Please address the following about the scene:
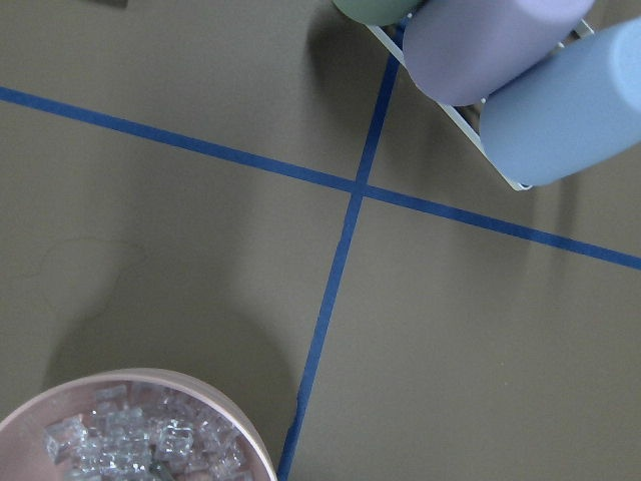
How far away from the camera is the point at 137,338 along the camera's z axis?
1.219 feet

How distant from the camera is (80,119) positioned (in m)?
0.362

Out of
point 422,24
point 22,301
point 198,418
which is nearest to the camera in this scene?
point 422,24

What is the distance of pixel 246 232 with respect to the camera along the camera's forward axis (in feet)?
1.225

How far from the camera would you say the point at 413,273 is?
1.255ft

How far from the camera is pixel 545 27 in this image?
0.759 ft

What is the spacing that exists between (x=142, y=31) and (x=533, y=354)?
0.413 meters

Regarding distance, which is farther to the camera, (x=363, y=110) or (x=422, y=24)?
(x=363, y=110)

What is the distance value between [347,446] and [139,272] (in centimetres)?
22.2

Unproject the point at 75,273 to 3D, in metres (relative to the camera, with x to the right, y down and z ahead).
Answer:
(-0.195, 0.027, 0.367)

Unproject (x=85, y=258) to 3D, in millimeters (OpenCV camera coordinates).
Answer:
(-187, 15, 367)

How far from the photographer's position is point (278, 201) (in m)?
0.374

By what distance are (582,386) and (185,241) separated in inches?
13.97

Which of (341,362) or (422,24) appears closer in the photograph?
(422,24)

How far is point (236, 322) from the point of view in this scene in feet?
1.233

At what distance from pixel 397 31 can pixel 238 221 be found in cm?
19.6

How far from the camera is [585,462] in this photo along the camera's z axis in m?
0.398

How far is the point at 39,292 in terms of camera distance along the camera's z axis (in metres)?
0.366

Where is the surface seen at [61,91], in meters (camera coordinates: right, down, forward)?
(-0.203, -0.115, 0.361)

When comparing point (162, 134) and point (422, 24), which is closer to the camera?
point (422, 24)

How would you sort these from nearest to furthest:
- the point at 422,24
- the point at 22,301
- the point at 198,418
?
the point at 422,24
the point at 198,418
the point at 22,301

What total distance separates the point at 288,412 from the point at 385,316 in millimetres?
112

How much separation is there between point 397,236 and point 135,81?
0.242 m
